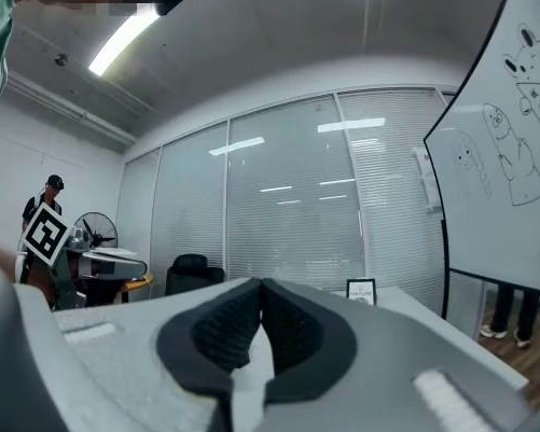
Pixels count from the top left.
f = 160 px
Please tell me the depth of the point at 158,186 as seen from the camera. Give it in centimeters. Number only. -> 176.5
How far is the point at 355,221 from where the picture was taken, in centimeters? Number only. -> 111.0
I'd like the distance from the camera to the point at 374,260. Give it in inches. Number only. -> 41.2
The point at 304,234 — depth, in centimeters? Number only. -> 120.9
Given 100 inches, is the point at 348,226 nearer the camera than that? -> Yes
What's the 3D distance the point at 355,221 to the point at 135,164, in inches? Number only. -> 120.5
